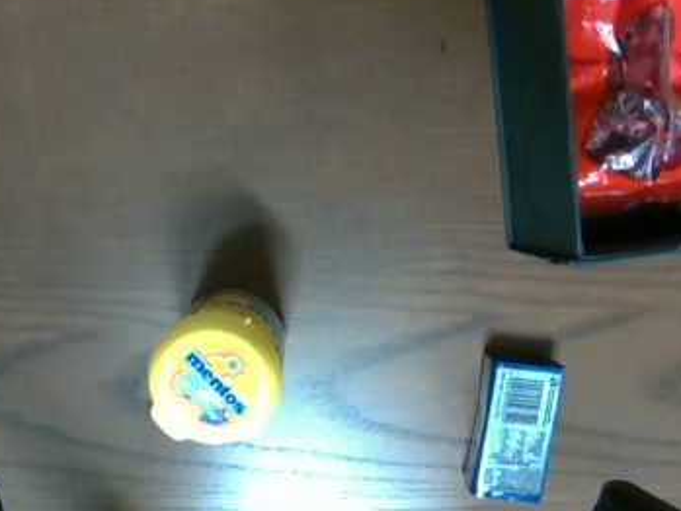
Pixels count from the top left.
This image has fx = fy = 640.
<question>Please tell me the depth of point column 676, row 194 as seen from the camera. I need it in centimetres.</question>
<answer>31.2 centimetres</answer>
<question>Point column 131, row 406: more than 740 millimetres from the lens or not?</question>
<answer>no</answer>
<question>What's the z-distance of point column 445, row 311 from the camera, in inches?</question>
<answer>13.9 inches</answer>
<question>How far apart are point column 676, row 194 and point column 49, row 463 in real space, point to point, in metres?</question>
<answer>0.358 metres</answer>
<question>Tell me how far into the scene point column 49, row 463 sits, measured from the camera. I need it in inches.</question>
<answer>13.6 inches</answer>
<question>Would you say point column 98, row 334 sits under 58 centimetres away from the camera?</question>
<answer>yes</answer>
